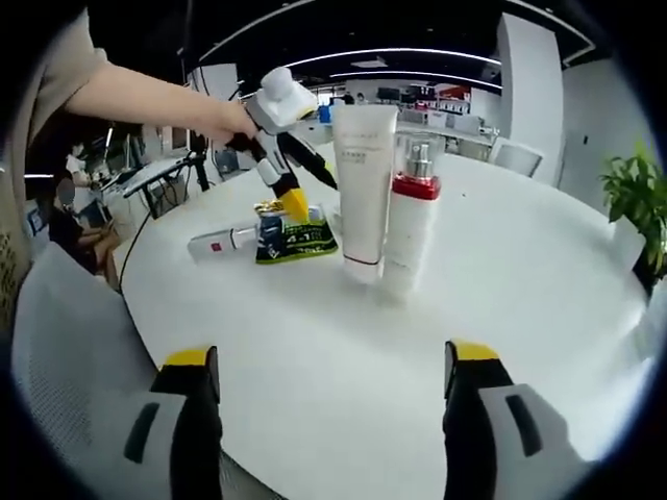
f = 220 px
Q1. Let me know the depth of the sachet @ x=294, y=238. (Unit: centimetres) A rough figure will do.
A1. 33 centimetres.

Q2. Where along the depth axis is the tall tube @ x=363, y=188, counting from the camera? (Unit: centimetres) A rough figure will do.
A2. 19 centimetres.

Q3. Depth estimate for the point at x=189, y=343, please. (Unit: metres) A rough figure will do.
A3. 0.19 metres.

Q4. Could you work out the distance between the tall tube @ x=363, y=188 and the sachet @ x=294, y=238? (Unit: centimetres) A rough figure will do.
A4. 17 centimetres.

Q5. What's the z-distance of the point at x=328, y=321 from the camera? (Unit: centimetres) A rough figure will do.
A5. 21 centimetres.

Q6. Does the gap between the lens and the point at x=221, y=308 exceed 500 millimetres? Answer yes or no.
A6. No.

